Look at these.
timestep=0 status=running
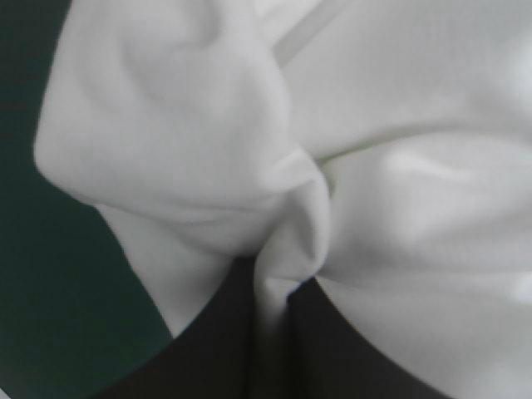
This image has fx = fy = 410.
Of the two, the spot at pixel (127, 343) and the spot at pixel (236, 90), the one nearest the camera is the spot at pixel (236, 90).
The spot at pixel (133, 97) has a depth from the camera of 0.118 meters.
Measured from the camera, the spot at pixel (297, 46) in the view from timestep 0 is 0.123 meters away.
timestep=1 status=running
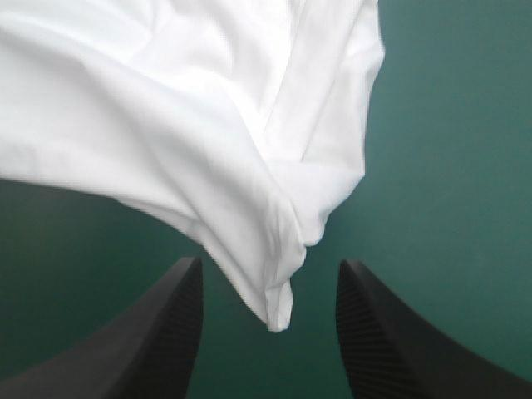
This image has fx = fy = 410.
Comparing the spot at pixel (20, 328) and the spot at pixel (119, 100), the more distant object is the spot at pixel (20, 328).
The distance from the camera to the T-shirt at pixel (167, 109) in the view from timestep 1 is 0.248 meters.
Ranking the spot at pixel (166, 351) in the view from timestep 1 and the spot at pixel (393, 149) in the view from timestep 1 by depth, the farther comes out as the spot at pixel (393, 149) in the view from timestep 1.
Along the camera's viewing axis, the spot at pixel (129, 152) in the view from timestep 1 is 0.288 meters out.
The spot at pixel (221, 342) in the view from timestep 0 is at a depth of 0.076 meters.
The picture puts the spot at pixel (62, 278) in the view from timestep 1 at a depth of 0.301 meters.
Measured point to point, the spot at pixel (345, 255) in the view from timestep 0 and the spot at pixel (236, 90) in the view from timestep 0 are 0.061 meters apart.
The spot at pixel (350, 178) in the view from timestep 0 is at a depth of 0.126 meters.
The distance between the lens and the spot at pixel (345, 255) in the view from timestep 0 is 0.128 meters.
